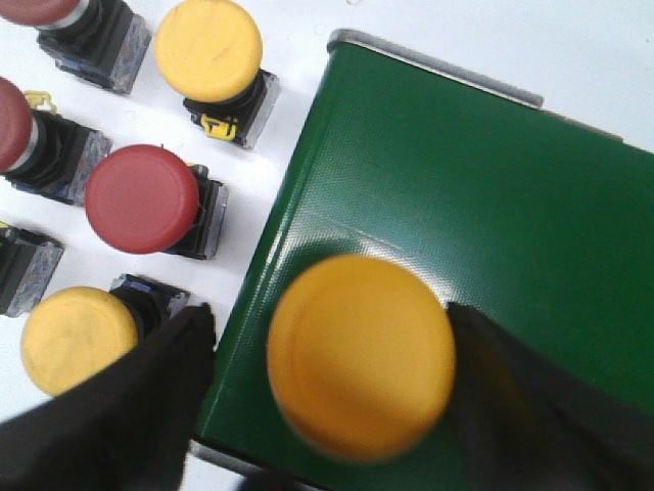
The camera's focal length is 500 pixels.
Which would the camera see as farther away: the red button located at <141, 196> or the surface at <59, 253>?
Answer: surface at <59, 253>
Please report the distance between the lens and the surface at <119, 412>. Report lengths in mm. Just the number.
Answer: 76
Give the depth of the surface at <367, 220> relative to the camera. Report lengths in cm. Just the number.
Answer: 17.9
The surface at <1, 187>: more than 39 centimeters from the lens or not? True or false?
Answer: false
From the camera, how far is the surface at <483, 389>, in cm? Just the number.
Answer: 10.0
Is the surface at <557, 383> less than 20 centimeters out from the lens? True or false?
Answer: true
